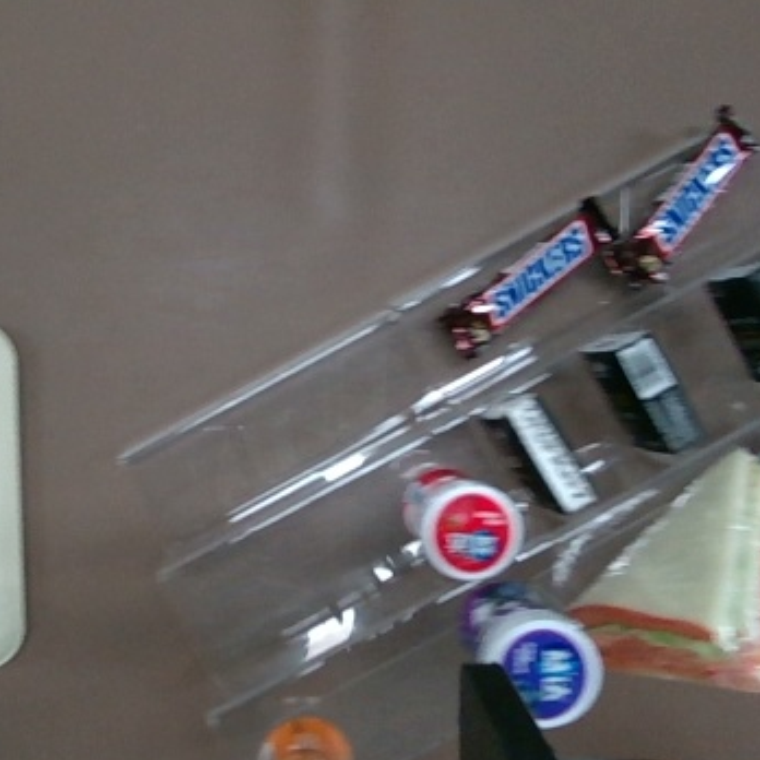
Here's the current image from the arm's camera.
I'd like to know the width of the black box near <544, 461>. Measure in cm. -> 3.7 cm
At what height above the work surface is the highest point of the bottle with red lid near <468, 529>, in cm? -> It reaches 17.1 cm.
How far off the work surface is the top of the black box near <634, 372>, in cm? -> Its top is 13.6 cm up.
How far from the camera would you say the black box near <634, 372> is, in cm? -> Somewhere near 49.8 cm.
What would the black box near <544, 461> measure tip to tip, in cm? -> close to 7.6 cm
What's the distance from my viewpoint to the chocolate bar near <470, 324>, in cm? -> Somewhere near 59.2 cm.
